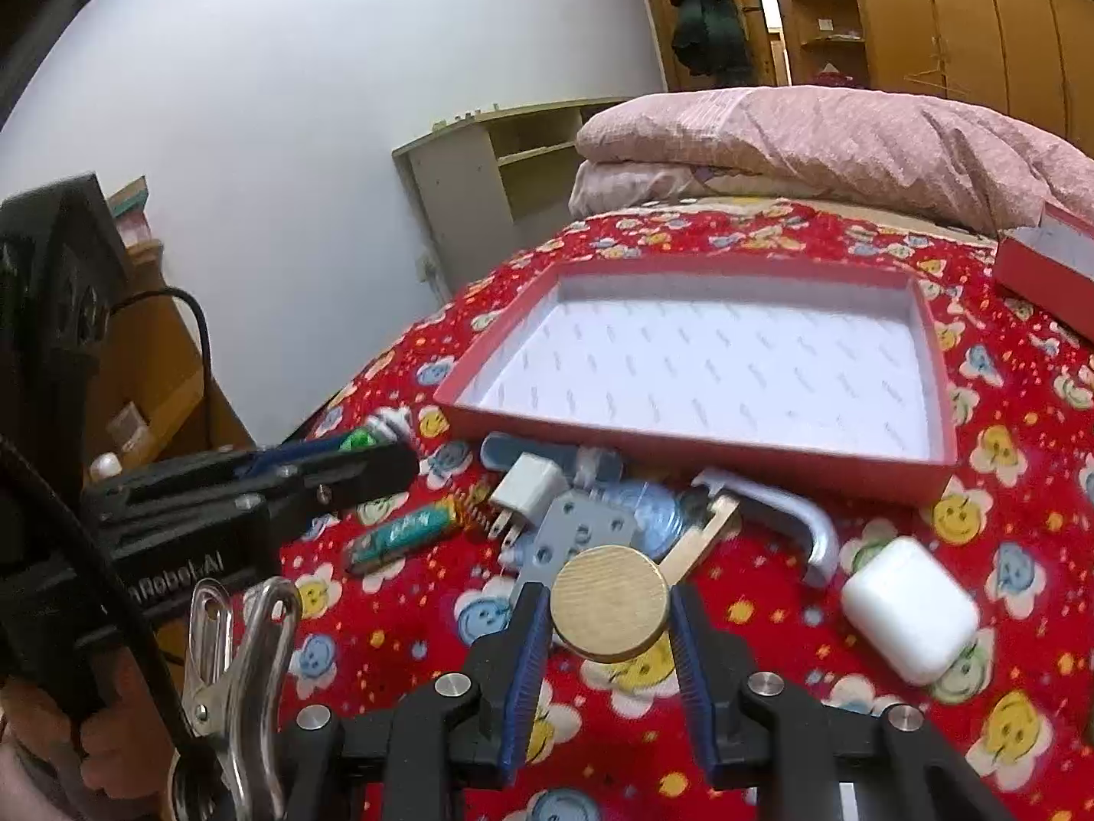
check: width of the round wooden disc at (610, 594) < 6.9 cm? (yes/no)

yes

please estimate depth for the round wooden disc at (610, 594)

roughly 11.6 cm

